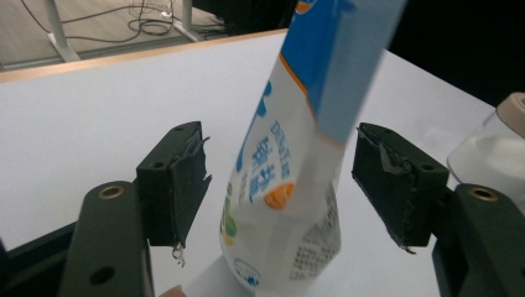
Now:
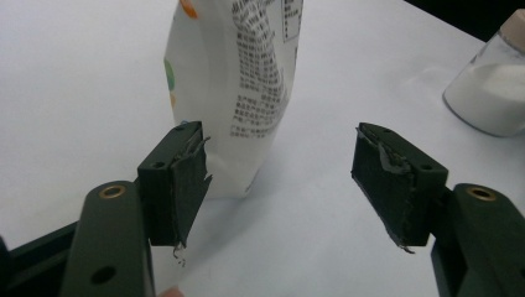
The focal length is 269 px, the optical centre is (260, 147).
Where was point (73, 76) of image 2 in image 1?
[105, 173]
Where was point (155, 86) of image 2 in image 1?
hidden
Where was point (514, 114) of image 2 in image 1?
[517, 187]
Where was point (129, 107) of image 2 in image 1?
hidden
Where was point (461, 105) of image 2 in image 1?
[466, 175]
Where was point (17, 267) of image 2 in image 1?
on the gripper
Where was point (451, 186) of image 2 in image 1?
hidden
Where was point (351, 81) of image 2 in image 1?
hidden
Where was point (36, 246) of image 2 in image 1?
on the gripper
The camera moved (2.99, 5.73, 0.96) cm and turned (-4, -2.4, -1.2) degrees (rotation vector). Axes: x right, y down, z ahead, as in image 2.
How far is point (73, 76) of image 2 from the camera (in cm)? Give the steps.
Match in image 1: (105, 173)
Lens distortion: small
With the camera's turn undone = (105, 173) rotated by (4, 2.4, 1.2) degrees = (120, 151)
Disparity in y = 151 - 76 = 75 px
Pixels from centre = 151 - 147 = 4 px
Depth = (focal length * move down - pixels from centre * move ahead) / disparity = (269 * 5.73 - 4 * 0.96) / 75 = (1541.37 - 3.84) / 75 = 1537.53 / 75 = 20.5 cm
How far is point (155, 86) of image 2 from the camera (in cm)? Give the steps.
Match in image 1: hidden, so can't triangulate
Estimated depth ~ 21.1 cm
